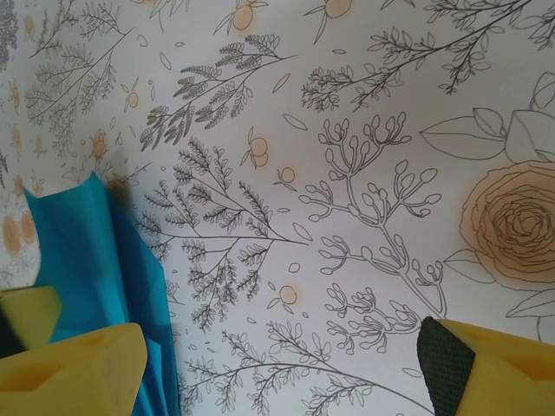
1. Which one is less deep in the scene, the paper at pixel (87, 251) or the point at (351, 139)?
The point at (351, 139), by the look of it.
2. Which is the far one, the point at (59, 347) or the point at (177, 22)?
The point at (177, 22), by depth.
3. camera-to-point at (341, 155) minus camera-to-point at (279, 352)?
Depth difference is -2.6 centimeters.
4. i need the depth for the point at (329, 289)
14.5 centimeters or so.
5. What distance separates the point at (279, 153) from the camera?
15.2 centimeters from the camera.
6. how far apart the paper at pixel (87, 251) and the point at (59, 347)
13.6 centimeters or so.
